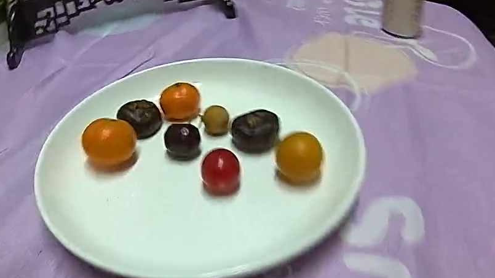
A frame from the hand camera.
Swinging the camera left or right would put the pale jar closer to the centre of view. Which is it? right
In a camera coordinate system whose z axis points into the scene, would the large orange at (109, 142) sit at a higher z than the pale jar? no
If the large orange at (109, 142) were moved to the other side of the pale jar, which way would it travel in the picture, left or right? right
Suppose a robot labels objects in order along a horizontal pass, and the red tomato at (219, 169) gets an earlier label than the large orange at (109, 142). Did it start at the left or right? right
In pixel coordinates where y counts downward from the top row, which of the large orange at (109, 142) or the pale jar has the larger y value? the large orange
If the gripper ignored the item closer to the image's top edge, which of the pale jar or the red tomato at (219, 169) would it pick? the red tomato
